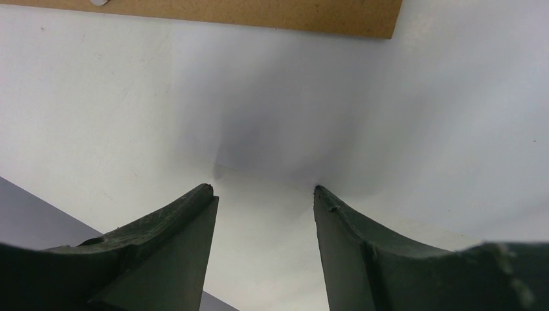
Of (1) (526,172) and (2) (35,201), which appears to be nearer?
(1) (526,172)

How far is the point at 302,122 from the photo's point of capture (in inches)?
4.98

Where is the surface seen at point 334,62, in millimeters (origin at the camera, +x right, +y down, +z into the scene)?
(24, -37, 107)

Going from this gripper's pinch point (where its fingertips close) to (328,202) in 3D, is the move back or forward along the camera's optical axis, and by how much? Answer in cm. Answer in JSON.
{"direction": "back", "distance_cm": 3.5}

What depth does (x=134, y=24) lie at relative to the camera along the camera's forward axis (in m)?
0.114

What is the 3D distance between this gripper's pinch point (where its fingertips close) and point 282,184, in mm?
11

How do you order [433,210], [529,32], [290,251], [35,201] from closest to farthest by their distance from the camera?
[529,32], [433,210], [290,251], [35,201]

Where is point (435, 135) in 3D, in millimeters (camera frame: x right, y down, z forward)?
(69, -10, 117)

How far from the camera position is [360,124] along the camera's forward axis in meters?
0.121

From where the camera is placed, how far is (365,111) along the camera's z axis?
0.384 ft

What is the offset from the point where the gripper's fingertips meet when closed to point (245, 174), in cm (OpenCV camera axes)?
(-1.0, -0.8, 0.5)

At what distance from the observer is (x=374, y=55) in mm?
103

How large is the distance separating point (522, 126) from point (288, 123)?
93 mm

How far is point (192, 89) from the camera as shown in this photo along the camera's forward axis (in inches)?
5.01

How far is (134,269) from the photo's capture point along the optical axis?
0.065 m

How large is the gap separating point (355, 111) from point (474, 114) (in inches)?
1.80

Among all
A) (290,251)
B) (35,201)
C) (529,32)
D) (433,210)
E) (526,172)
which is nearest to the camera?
(529,32)

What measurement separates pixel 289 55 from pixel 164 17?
52mm

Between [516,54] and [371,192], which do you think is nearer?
[516,54]

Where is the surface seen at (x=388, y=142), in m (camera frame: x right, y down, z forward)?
(0.051, -0.008, 0.124)

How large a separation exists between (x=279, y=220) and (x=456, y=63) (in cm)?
12.0

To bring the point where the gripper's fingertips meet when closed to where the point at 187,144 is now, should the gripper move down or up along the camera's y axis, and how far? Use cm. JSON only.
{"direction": "up", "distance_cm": 2.5}

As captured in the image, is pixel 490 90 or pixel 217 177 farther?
pixel 217 177

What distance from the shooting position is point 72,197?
0.671 feet

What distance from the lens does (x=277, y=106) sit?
0.124 m

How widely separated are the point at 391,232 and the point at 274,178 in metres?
0.077

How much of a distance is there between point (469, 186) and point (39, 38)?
8.28 inches
